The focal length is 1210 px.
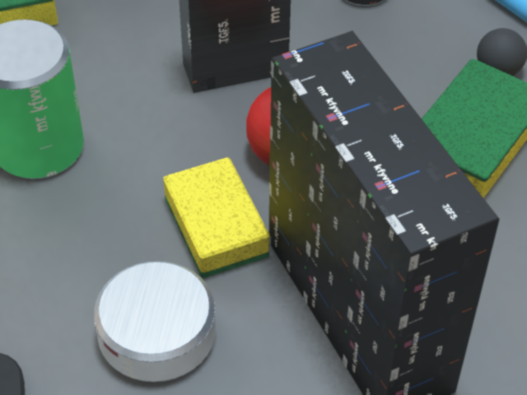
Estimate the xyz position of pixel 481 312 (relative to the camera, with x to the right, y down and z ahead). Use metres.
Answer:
(0.160, 0.085, 0.892)

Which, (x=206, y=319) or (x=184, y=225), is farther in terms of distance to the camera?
(x=184, y=225)

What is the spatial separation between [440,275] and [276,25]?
0.354 metres

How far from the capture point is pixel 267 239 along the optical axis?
35.54 inches

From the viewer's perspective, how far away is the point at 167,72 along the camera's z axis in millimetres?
1048

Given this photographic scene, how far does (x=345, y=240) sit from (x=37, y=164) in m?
0.298

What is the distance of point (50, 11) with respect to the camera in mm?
1070

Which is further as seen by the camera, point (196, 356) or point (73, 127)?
point (73, 127)

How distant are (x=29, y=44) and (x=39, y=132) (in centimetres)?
6.7

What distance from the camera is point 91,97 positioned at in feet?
3.374

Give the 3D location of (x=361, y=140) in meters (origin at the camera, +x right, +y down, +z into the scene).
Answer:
(0.059, -0.035, 0.734)

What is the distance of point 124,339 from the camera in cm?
83.3

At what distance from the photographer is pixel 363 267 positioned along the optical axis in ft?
2.482

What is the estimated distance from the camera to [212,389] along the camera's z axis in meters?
0.849

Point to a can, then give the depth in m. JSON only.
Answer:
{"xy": [37, 101], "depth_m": 0.901}

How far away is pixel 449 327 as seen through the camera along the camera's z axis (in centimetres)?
76.8

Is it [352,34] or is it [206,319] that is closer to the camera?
[352,34]

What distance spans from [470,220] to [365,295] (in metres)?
0.106
